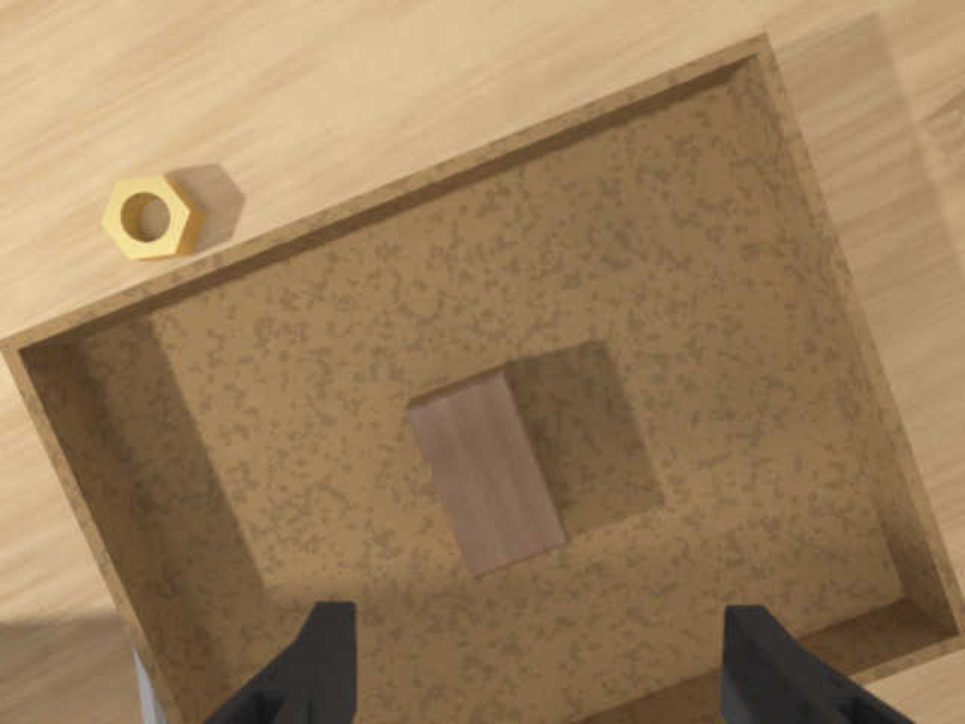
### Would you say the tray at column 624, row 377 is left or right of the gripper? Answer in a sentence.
I'm going with right.

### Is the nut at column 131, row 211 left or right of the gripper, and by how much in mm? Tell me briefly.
129mm to the left, roughly.

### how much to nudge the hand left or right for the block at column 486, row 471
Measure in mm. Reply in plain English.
Roughly 9mm to the left for the block at column 486, row 471.

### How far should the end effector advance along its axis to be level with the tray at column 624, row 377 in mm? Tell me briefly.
124mm or so.

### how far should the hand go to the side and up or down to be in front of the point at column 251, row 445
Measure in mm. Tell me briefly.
Approximately 92mm to the left and 12mm up.

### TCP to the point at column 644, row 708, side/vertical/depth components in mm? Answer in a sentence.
Head 47mm to the right, 81mm down and 116mm forward.

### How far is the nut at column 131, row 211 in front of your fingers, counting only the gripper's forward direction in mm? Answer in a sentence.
That'd be 120mm.

